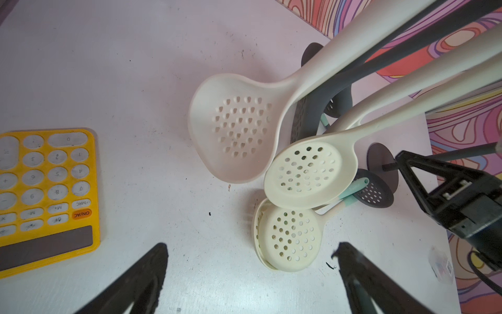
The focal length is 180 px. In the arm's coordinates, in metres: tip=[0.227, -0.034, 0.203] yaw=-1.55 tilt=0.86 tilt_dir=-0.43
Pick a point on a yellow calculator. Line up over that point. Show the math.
Yellow calculator: at (49, 217)
Spot straight below the gripper: (193, 225)
Error right in the picture ≈ -0.152 m
Error up in the picture ≈ 0.014 m
Picture right, in the arm's axes = (cos(yaw), sin(yaw)) = (cos(-1.55), sin(-1.55)) = (0.021, -1.000)
Picture up, in the arm's axes = (-sin(yaw), cos(yaw)) = (1.000, 0.021)
Move = error right × picture right + error up × picture up = -0.152 × (0.021, -1.000) + 0.014 × (1.000, 0.021) = (0.011, 0.152) m
Target = tip + move = (0.227, -0.034) + (0.011, 0.152) = (0.238, 0.118) m
Distance to move = √(0.011² + 0.152²) = 0.152 m
Lined up before moving (within 0.02 m)? 0.152 ≥ 0.02, so no
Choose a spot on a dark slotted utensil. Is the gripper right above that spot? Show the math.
Dark slotted utensil: at (375, 195)
Spot straight below the gripper: (193, 225)
Error right in the picture ≈ 0.395 m
Error up in the picture ≈ 0.048 m
Picture right, in the arm's axes = (cos(yaw), sin(yaw)) = (cos(-1.55), sin(-1.55)) = (0.021, -1.000)
Picture up, in the arm's axes = (-sin(yaw), cos(yaw)) = (1.000, 0.021)
Move = error right × picture right + error up × picture up = 0.395 × (0.021, -1.000) + 0.048 × (1.000, 0.021) = (0.056, -0.394) m
Target = tip + move = (0.227, -0.034) + (0.056, -0.394) = (0.283, -0.428) m
Distance to move = √(0.056² + (-0.394)²) = 0.398 m
Lined up (within 0.02 m)? 0.398 ≥ 0.02, so no
